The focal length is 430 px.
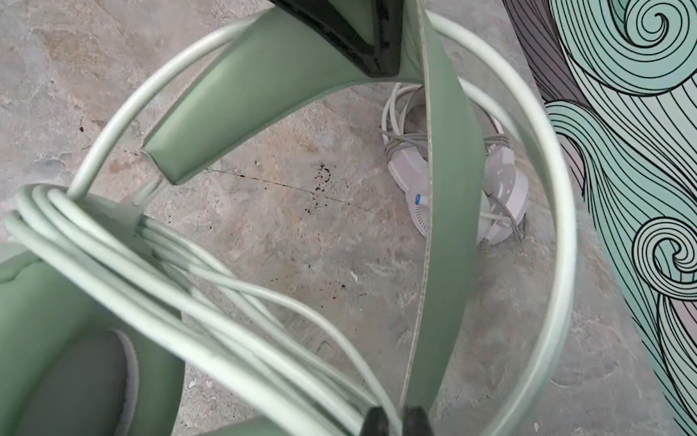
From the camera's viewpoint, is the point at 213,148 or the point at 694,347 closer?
the point at 213,148

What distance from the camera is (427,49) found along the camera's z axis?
5.21 inches

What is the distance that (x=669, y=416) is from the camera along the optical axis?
1.964 ft

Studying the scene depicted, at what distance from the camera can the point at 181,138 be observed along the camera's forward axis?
0.589 feet

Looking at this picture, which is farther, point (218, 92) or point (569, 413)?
point (569, 413)

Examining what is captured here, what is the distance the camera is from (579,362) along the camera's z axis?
0.556m

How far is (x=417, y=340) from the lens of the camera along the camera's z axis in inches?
4.79

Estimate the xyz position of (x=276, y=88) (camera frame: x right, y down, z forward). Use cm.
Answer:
(-3.0, -5.3, 18.6)

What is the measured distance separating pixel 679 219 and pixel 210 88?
2.123 ft

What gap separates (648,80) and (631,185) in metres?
0.144

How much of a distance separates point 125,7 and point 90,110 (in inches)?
4.45

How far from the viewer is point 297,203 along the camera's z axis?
45.8 cm

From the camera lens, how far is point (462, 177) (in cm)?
13.6

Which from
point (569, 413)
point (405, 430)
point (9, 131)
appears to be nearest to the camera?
point (405, 430)

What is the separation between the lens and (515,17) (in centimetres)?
71.9

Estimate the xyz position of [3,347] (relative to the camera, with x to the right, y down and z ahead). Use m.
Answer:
(-0.081, 0.028, 0.115)

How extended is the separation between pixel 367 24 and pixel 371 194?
0.329m

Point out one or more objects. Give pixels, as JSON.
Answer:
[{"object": "white headphones", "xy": [500, 184]}]
